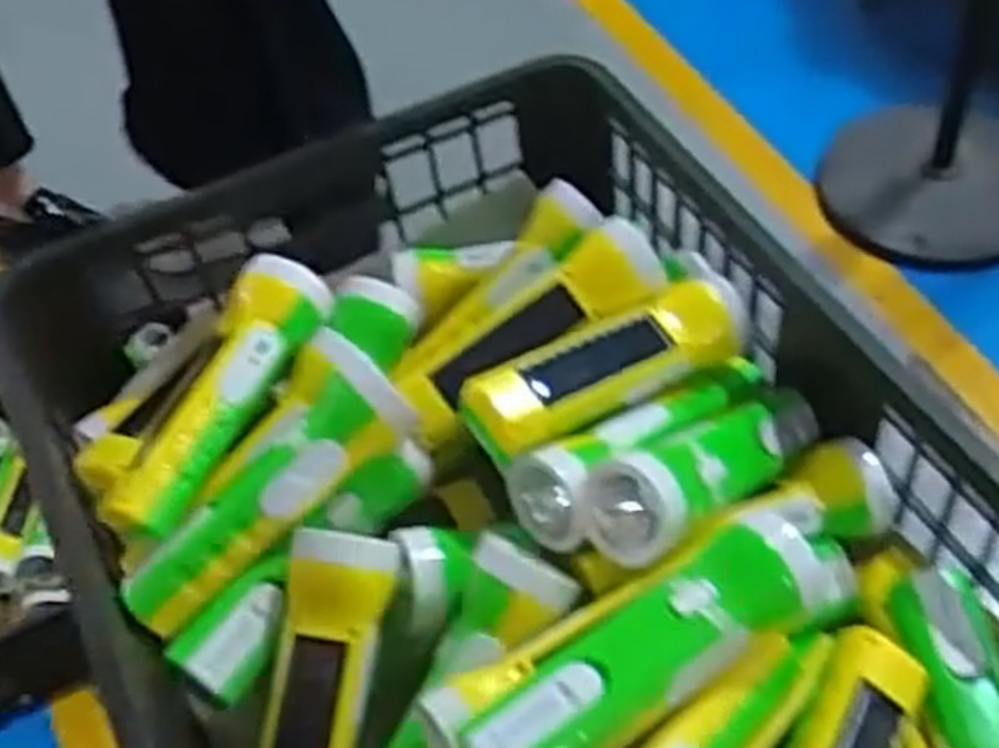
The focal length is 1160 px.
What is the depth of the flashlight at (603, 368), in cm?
63.3
